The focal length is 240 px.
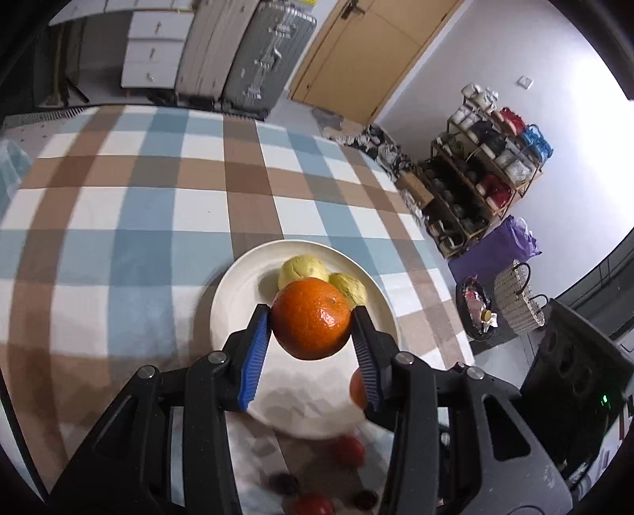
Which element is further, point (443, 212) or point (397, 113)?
point (397, 113)

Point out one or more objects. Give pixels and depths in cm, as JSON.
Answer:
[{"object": "checked tablecloth", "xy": [159, 206], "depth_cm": 23.4}, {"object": "white plate", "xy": [238, 293], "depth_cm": 21.4}, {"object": "shelf rack", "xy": [476, 190], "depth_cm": 121.7}]

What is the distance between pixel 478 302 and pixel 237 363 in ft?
3.045

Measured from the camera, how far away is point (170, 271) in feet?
0.669

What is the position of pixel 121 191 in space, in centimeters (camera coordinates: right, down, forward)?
(-22.2, -6.8, 21.7)

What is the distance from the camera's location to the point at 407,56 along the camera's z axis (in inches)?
63.60

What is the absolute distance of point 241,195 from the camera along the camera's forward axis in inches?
11.81

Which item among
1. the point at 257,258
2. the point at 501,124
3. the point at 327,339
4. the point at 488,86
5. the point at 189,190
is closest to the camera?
the point at 327,339

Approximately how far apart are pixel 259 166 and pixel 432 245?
140.4 centimetres

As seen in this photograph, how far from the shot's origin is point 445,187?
1.441 metres

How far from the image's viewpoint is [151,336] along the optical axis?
16.4 cm

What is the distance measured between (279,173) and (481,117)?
153.6 centimetres

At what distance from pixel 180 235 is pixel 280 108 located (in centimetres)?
176.7

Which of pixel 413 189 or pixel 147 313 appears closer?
pixel 147 313

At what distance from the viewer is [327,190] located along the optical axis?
1.290 feet

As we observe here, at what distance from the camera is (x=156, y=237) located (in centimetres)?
21.5

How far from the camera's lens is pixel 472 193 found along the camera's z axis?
4.508 feet

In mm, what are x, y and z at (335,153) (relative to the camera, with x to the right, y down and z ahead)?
(53, -203, 490)
